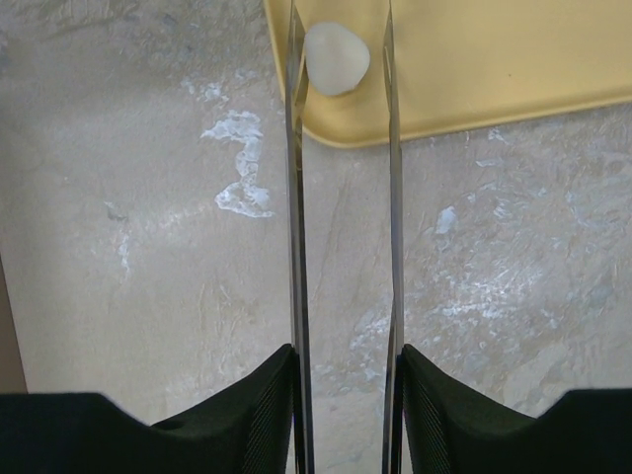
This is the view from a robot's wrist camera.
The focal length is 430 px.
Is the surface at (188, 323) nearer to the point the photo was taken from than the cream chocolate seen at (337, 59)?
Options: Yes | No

No

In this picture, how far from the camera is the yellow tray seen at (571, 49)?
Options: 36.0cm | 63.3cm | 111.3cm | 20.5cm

20.5cm

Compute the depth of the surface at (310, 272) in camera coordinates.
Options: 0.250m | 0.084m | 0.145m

0.250m

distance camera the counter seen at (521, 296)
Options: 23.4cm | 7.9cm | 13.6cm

23.4cm

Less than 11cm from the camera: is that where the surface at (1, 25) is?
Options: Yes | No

No

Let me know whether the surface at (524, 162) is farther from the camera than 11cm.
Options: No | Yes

Yes

